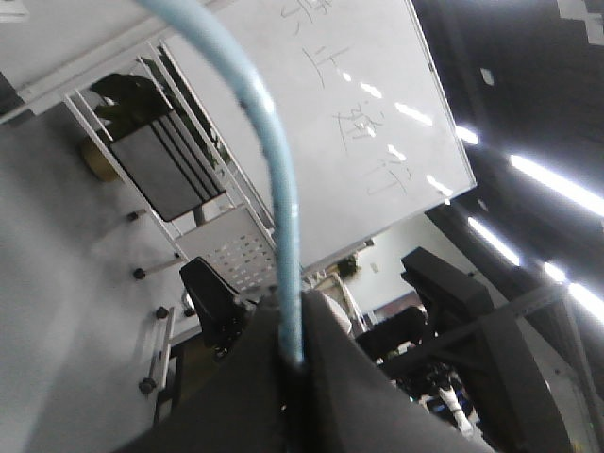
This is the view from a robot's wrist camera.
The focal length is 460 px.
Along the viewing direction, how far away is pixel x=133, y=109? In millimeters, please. 2410 mm
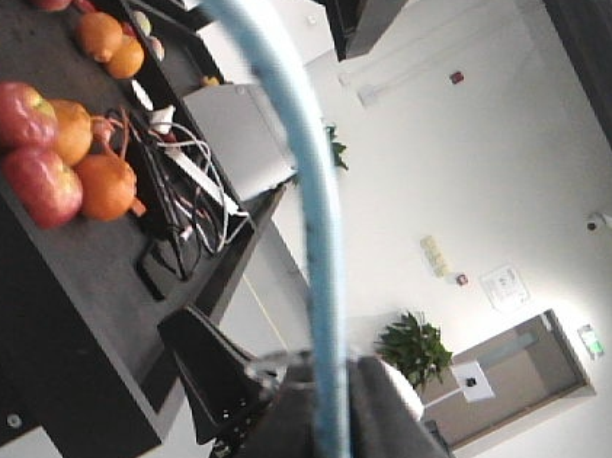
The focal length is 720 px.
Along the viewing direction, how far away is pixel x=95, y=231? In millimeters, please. 1065 mm
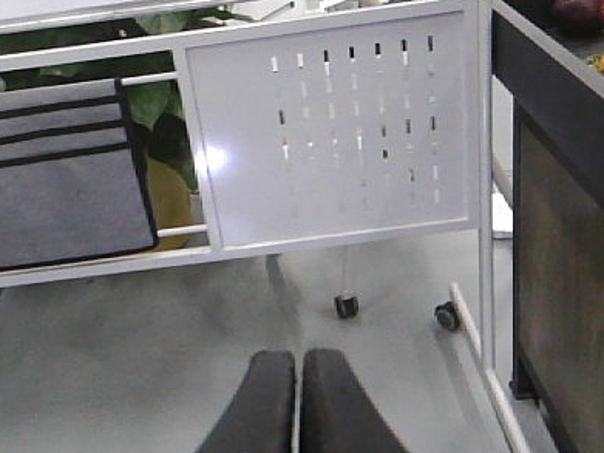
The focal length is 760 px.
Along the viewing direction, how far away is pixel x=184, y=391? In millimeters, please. 1623 mm
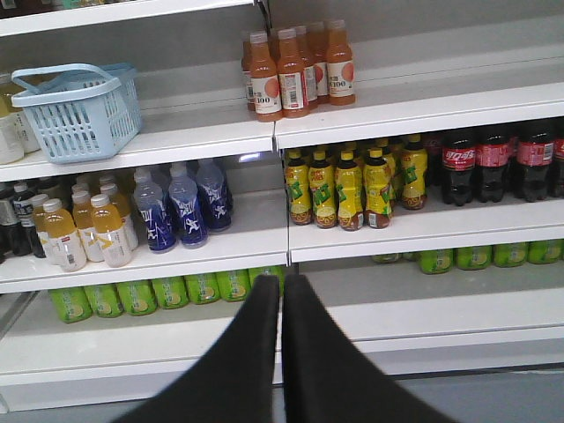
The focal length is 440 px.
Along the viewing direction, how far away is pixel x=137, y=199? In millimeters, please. 1089 mm
